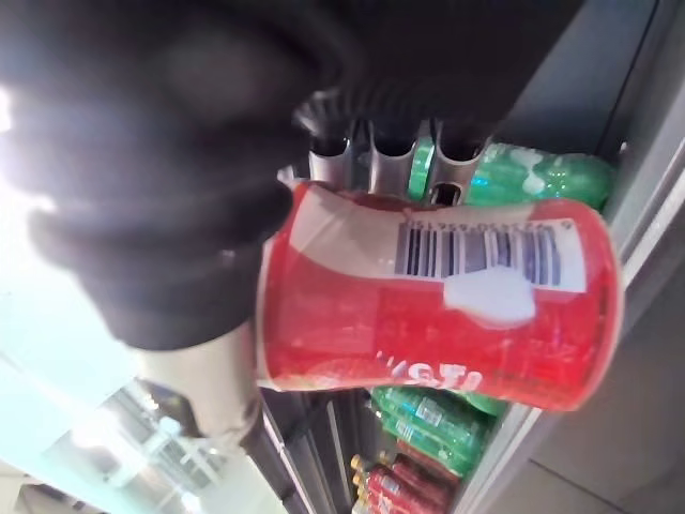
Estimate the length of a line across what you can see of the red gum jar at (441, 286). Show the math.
Real size ≈ 5.1 cm
Endpoints: (434, 385), (447, 208)
Size in pixels = √((447 − 434)² + (385 − 208)²) = 177 px
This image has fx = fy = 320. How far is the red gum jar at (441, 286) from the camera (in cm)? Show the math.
Distance = focal length × real size ÷ size in pixels = 320 × 5.1 ÷ 177 = 9.2 cm
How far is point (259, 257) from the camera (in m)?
0.065
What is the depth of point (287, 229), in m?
0.086
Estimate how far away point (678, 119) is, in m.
0.135
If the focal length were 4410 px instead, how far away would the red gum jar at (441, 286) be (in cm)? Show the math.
Distance = focal length × real size ÷ size in pixels = 4410 × 5.1 ÷ 177 = 127.1 cm
